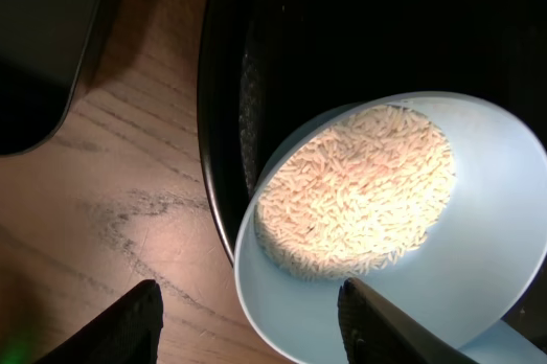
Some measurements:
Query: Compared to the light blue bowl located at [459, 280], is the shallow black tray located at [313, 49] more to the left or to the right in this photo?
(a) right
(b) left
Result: (b)
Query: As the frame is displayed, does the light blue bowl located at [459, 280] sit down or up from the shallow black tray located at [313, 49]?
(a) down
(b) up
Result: (a)
